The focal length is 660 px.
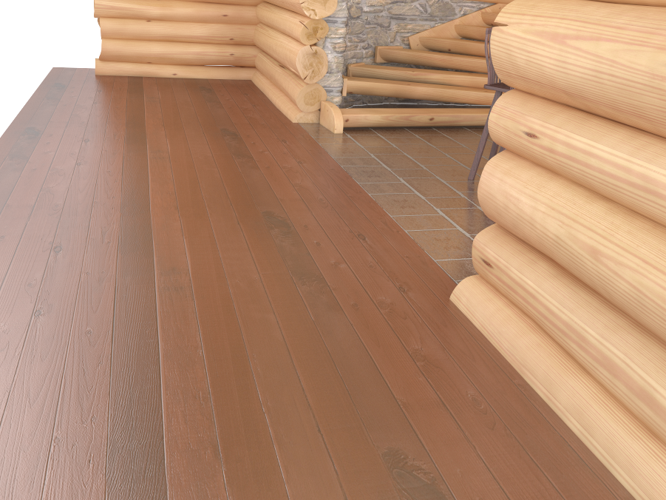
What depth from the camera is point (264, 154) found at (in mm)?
6275

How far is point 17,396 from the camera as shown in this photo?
2.65 metres

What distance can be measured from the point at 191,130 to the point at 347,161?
6.06ft

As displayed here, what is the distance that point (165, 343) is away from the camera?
3078mm

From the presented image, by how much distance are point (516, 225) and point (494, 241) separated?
305 mm

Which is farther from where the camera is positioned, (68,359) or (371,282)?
(371,282)

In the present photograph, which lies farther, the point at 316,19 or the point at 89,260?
the point at 316,19

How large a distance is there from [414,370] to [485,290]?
0.76 metres

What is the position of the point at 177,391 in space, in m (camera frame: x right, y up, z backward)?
(-0.65, -0.59, -2.74)

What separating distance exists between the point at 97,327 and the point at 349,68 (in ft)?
19.8

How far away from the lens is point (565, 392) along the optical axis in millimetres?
2763

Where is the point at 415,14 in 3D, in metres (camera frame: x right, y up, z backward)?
(1.12, 3.19, -8.85)

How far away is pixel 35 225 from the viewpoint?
429cm

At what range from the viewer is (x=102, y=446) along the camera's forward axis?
241cm

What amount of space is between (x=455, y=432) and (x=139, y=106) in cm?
651

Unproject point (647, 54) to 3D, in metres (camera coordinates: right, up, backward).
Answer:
(1.10, 0.68, -2.28)

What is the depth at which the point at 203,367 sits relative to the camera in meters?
2.92

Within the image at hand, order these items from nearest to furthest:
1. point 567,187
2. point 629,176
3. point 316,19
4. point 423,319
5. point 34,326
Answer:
point 629,176 → point 567,187 → point 34,326 → point 423,319 → point 316,19

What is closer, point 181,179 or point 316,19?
point 181,179

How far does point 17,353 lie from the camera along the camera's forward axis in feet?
9.58

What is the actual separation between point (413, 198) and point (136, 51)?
6.20m

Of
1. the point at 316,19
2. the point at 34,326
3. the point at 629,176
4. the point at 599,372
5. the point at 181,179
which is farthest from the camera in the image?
the point at 316,19

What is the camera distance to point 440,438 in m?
2.58
